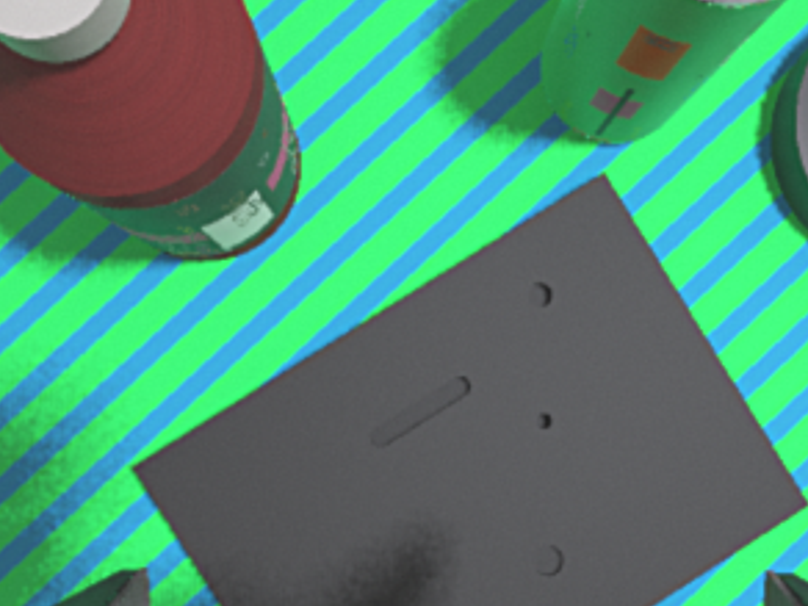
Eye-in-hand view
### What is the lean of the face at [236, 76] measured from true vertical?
31°

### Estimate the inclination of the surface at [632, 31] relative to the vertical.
0°

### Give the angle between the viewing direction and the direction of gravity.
5°

